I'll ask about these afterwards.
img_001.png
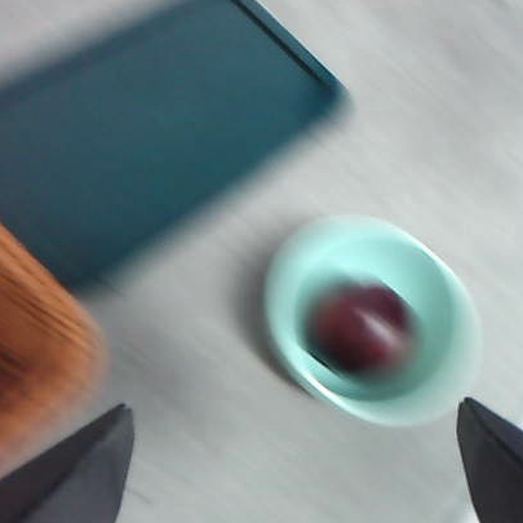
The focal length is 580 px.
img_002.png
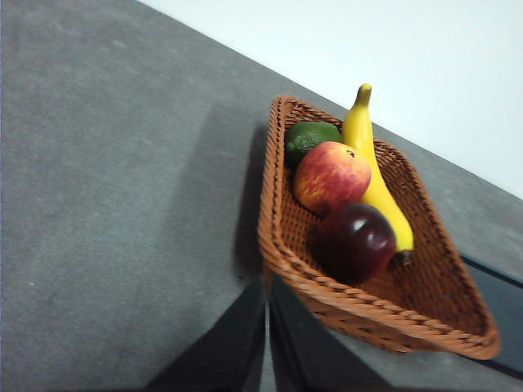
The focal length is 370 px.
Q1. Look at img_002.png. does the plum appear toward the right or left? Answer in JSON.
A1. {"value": "right"}

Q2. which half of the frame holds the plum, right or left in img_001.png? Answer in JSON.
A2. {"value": "right"}

